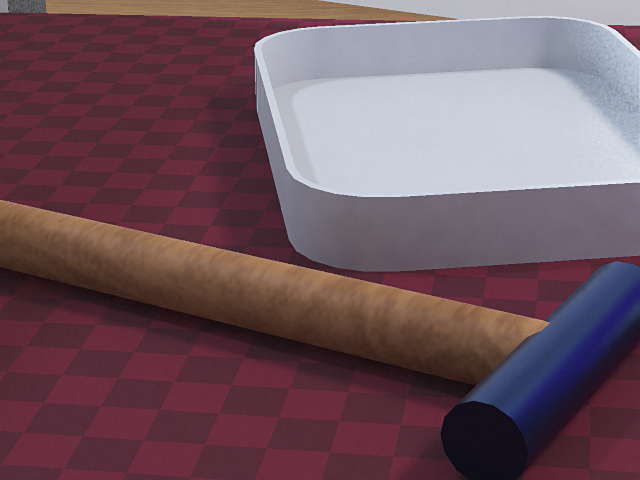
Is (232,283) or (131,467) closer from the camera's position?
(131,467)

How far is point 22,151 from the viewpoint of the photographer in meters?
0.711

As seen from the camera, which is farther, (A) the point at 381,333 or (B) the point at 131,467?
(A) the point at 381,333

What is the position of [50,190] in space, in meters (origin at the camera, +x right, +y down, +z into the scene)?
(-0.116, -0.021, 0.663)

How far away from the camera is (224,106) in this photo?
0.768 metres

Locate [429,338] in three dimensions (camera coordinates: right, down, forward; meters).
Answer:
(0.034, 0.031, 0.483)

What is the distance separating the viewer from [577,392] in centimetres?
45.4

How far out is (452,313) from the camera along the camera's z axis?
0.484m

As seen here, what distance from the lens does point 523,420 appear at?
0.427m

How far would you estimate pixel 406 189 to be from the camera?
0.647 meters

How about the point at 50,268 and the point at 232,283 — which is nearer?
the point at 232,283

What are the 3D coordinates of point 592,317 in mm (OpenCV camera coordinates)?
(84, 24, 478)

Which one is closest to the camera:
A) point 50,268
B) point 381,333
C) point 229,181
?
point 381,333

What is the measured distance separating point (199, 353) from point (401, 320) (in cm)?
7.3

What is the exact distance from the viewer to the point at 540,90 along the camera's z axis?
77.1cm

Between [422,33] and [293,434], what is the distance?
373 mm

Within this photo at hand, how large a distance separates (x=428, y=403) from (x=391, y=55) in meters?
0.348

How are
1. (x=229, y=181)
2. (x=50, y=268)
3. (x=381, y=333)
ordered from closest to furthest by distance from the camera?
(x=381, y=333) → (x=50, y=268) → (x=229, y=181)

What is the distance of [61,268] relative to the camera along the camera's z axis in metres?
0.556

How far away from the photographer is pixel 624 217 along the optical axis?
1.897ft

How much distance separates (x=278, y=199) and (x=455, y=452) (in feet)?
0.756

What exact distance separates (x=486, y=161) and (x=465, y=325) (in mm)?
208

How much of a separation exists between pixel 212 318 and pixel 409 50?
0.305 meters
